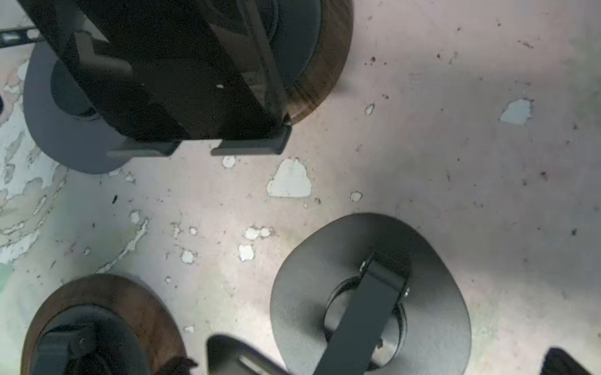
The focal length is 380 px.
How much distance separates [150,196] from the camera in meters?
0.20

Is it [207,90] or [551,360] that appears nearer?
[551,360]

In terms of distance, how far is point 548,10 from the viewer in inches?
5.15

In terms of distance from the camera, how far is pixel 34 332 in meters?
0.22

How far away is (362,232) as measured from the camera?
16.3 centimetres

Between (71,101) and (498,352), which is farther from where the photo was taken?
(71,101)

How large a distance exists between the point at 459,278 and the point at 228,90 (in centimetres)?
11.1

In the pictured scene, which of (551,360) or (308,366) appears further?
(308,366)

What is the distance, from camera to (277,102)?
0.12 m

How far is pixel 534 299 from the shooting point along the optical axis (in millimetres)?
140

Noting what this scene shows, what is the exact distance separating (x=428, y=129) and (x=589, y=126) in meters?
0.06

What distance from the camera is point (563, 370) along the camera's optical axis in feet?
0.25

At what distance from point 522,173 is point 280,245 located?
4.24 inches

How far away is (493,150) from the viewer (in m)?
0.14

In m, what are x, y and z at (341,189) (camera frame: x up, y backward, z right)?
(-0.001, -0.166, 0.019)

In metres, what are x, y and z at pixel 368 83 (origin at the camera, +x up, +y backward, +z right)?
(0.042, -0.158, 0.031)

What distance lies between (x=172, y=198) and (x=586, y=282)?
0.18m

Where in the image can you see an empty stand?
(373, 322)
